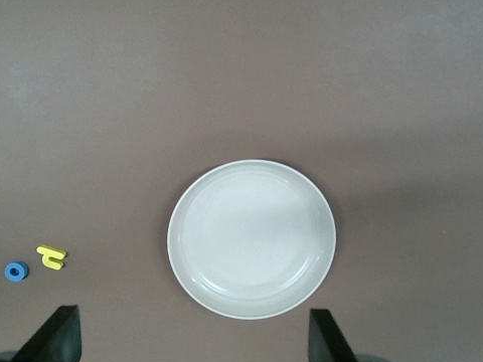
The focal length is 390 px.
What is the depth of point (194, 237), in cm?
47.2
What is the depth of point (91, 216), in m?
0.474
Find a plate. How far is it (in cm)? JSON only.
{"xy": [252, 229], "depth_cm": 47.4}
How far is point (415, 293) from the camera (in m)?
0.497
